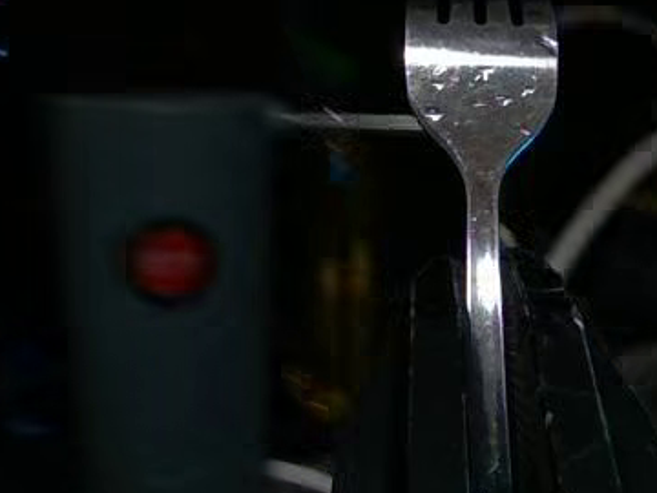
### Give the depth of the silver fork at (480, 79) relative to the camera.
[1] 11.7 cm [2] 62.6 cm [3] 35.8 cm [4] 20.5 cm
1

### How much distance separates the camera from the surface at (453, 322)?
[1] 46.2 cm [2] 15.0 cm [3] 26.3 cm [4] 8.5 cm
4

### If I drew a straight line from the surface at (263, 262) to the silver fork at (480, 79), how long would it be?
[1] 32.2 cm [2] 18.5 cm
1

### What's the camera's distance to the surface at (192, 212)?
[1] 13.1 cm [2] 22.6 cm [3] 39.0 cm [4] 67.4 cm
3

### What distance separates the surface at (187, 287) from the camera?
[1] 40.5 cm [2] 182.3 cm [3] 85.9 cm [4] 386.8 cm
1

